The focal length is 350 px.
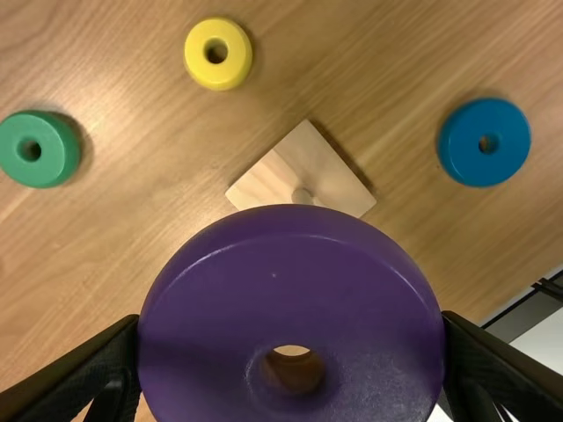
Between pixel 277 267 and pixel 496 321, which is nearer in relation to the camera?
pixel 277 267

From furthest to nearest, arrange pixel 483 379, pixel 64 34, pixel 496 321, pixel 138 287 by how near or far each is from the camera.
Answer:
pixel 496 321
pixel 138 287
pixel 64 34
pixel 483 379

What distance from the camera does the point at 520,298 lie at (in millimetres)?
333

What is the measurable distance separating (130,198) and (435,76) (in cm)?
26.0

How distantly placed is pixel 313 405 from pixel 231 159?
0.217 m

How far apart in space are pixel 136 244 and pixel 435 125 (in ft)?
0.866

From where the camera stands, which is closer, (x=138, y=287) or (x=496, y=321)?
(x=138, y=287)

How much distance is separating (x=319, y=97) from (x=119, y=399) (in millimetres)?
238

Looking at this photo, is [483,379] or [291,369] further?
[291,369]

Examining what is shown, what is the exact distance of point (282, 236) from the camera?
0.230 feet

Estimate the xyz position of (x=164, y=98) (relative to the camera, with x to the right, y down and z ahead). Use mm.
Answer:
(-93, -86, 264)

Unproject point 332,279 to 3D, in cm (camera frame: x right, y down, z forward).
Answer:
(1.0, 1.5, 7.2)

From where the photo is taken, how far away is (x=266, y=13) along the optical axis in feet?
0.827

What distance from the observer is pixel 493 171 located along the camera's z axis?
0.260 metres

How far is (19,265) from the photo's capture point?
0.960 feet

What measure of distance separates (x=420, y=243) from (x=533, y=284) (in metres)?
0.132

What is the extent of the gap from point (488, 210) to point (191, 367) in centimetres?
28.8

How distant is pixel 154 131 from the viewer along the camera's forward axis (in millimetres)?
269

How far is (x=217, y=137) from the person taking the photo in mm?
271

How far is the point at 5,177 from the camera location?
0.275m

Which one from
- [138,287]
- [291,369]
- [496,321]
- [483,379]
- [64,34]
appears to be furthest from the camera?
[496,321]

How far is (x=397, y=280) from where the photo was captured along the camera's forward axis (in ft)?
0.238

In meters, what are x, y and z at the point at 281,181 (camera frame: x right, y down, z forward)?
(-0.003, -0.021, 0.259)
